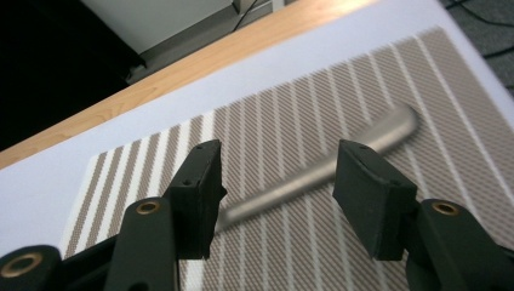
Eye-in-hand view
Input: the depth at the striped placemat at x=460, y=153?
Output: 4.6 in
